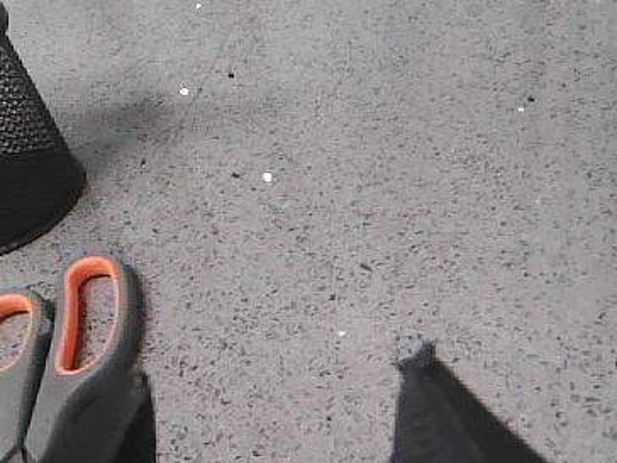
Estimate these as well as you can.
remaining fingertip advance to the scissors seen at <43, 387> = 17.8 cm
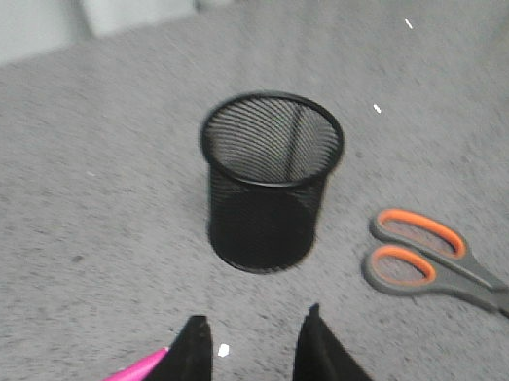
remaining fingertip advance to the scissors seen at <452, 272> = 20.4 cm
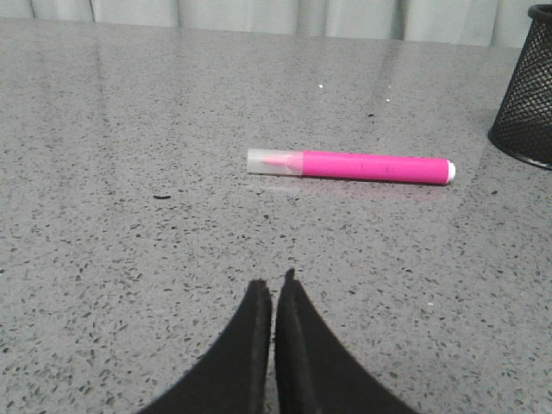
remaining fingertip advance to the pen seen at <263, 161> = 16.0 cm
